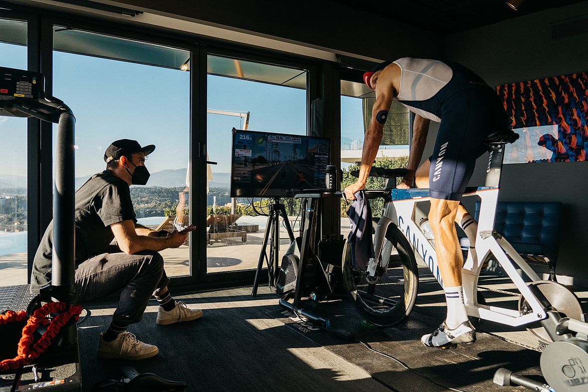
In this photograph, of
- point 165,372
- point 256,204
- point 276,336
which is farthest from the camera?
point 256,204

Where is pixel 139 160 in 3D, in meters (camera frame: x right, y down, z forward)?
(-0.85, -0.20, 2.20)

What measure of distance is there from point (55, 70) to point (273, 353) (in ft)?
9.15

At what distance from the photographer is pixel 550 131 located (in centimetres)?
415

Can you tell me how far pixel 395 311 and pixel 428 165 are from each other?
37.4 inches

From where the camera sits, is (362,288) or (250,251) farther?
(250,251)

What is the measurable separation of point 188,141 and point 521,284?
295 cm

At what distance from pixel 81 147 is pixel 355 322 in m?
2.59

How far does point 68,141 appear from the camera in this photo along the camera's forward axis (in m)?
1.31

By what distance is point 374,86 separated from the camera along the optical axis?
260 cm

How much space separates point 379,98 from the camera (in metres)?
2.43

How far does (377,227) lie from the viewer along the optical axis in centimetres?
264

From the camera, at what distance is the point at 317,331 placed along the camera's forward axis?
2.50 meters

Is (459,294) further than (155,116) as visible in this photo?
No

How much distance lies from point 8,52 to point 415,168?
316 cm

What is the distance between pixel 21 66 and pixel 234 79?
1799 millimetres

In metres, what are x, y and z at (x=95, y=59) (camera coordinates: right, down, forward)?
(-1.68, -1.15, 3.35)

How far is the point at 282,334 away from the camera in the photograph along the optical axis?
246 centimetres

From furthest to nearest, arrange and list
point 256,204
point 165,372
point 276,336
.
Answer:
point 256,204
point 276,336
point 165,372

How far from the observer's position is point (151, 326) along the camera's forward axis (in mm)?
2590

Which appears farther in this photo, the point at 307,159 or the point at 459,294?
the point at 307,159

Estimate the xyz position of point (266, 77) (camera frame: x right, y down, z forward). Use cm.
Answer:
(-30, -127, 425)

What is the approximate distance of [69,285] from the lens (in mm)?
1317
